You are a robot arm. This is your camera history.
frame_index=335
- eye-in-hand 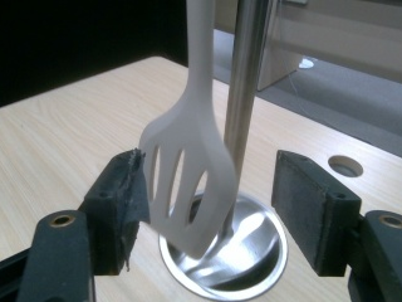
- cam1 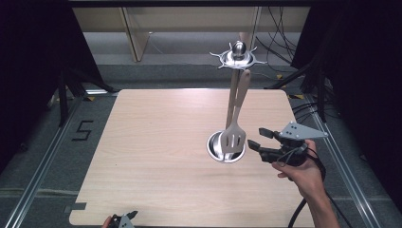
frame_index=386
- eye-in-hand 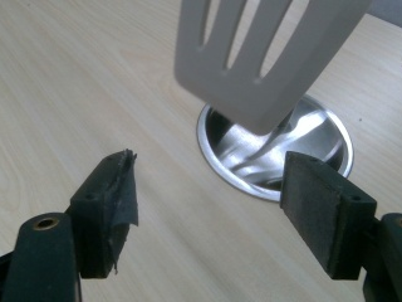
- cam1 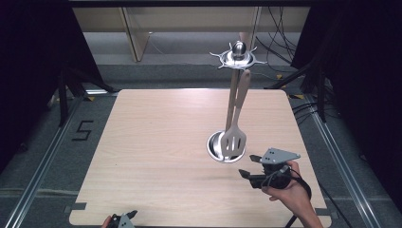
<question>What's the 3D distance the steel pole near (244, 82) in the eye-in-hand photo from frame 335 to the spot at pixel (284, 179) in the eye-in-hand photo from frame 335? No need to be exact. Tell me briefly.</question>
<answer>11 cm or so.</answer>
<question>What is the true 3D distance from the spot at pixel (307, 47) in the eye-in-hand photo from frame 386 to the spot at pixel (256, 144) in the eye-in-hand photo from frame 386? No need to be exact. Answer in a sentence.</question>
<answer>The distance is about 16 cm.</answer>
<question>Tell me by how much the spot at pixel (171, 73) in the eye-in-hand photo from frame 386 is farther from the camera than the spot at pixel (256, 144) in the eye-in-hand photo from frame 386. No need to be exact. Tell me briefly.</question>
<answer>Close to 5 cm.</answer>
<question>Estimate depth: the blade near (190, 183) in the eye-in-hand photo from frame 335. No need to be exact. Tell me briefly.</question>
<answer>Depth: 18 cm.</answer>
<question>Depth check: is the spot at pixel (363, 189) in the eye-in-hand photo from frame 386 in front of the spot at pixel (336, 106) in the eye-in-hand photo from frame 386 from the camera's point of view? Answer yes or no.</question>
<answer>Yes</answer>
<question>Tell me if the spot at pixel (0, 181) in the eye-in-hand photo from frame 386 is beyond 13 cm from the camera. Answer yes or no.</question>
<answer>Yes</answer>
